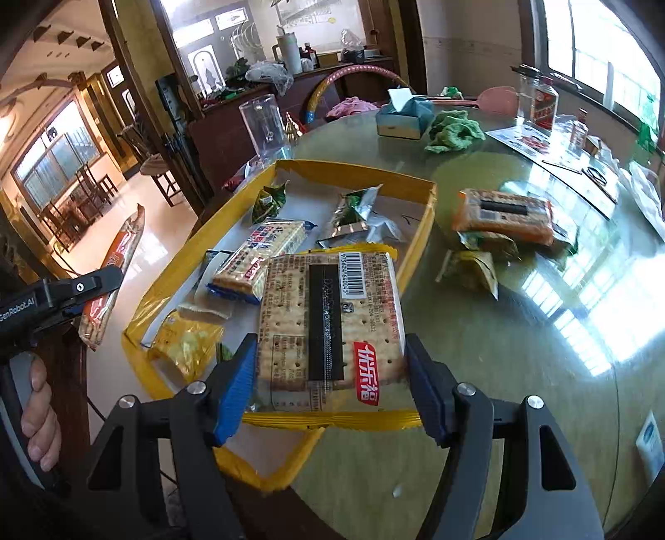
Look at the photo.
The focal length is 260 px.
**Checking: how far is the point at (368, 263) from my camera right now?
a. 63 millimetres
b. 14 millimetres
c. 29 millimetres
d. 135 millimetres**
d

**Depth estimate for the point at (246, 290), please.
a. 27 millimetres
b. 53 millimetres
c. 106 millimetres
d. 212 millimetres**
d

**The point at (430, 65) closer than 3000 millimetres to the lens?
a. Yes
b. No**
a

